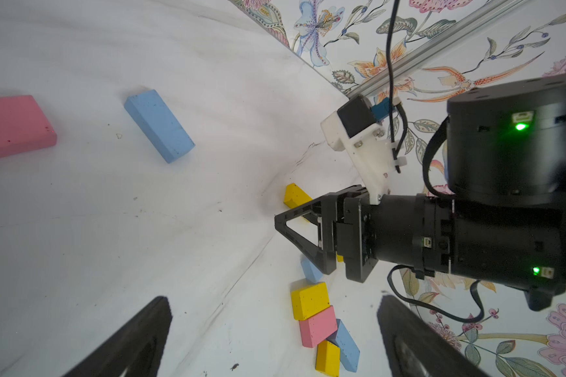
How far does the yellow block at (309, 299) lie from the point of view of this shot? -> Somewhere near 27.2 centimetres.
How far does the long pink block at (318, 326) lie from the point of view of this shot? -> Somewhere near 26.9 centimetres.
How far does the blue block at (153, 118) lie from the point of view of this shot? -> Somewhere near 19.7 centimetres.
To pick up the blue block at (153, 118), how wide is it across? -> The blue block at (153, 118): about 3.0 centimetres.
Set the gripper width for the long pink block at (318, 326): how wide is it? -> 3.2 centimetres
